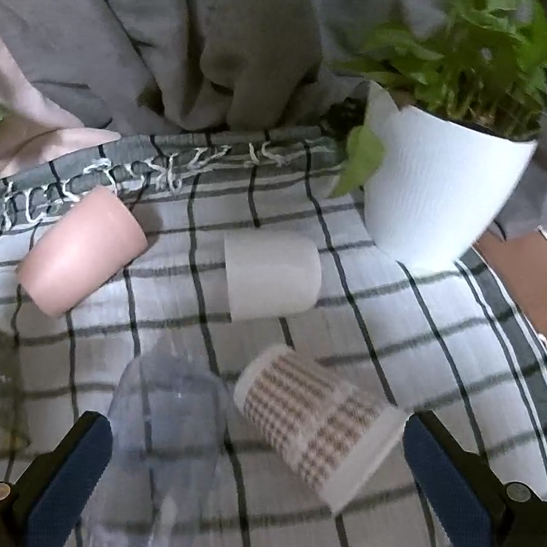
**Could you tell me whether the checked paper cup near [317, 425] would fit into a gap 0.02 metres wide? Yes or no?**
No

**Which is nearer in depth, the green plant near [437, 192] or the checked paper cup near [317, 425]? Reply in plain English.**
Of the green plant near [437, 192] and the checked paper cup near [317, 425], the one in front from the camera's view is the checked paper cup.

